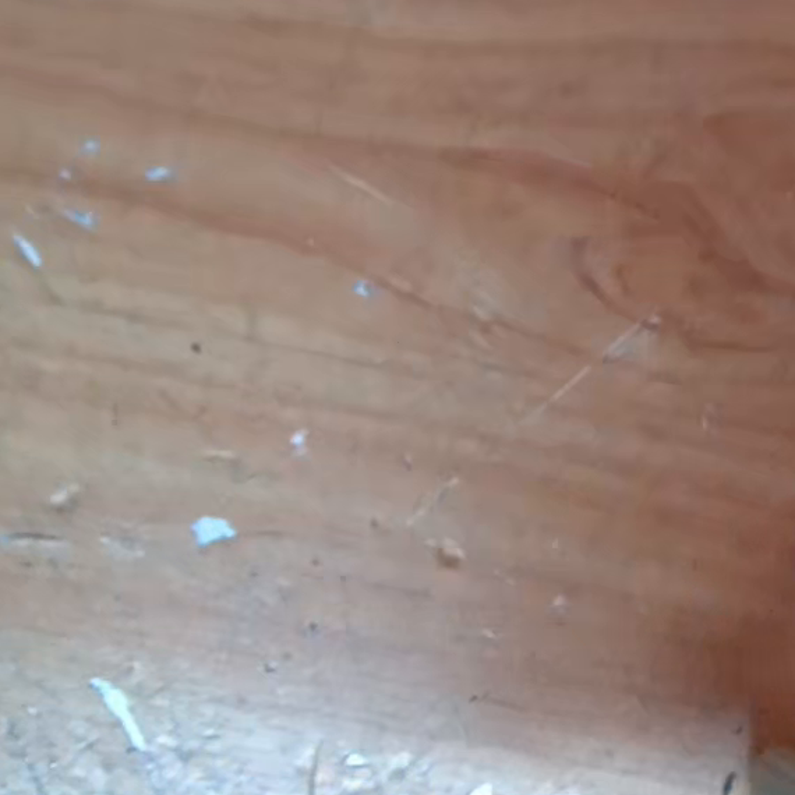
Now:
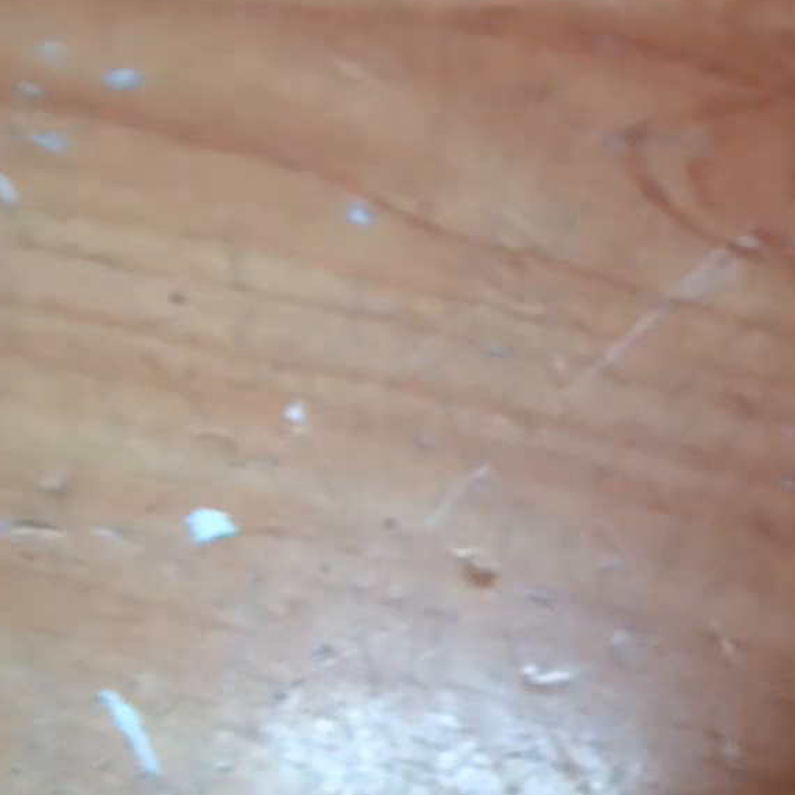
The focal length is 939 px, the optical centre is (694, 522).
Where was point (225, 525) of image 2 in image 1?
[226, 529]
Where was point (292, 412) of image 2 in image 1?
[295, 438]
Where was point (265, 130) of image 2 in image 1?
[285, 222]
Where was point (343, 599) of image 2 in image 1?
[331, 585]
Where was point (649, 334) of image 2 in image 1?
[585, 381]
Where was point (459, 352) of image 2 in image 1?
[439, 392]
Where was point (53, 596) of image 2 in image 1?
[48, 598]
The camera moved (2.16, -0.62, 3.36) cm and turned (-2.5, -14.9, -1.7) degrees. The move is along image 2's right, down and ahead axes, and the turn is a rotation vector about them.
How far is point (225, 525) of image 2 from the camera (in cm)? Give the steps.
Match in image 1: (226, 529)
Lens distortion: small
With the camera's turn undone = (226, 529) rotated by (2.5, 14.9, 1.7) degrees = (502, 480)
Parallax in x = 502 - 225 = 277 px
Pixels from centre = 502 - 694 = -192 px
Depth = (focal length * move right - pixels from centre * move ahead) / parallax = (939 * 2.16 - (-192) * 3.36) / 277 = (2028.24 - (-645.12)) / 277 = 2673.36 / 277 = 9.7 cm
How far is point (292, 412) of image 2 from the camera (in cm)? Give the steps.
Match in image 1: (295, 438)
Lens distortion: small
With the camera's turn undone = (295, 438) rotated by (2.5, 14.9, 1.7) degrees = (562, 396)
Parallax in x = 562 - 292 = 270 px
Pixels from centre = 562 - 694 = -132 px
Depth = (focal length * move right - pixels from centre * move ahead) / parallax = (939 * 2.16 - (-132) * 3.36) / 270 = (2028.24 - (-443.52)) / 270 = 2471.76 / 270 = 9.2 cm
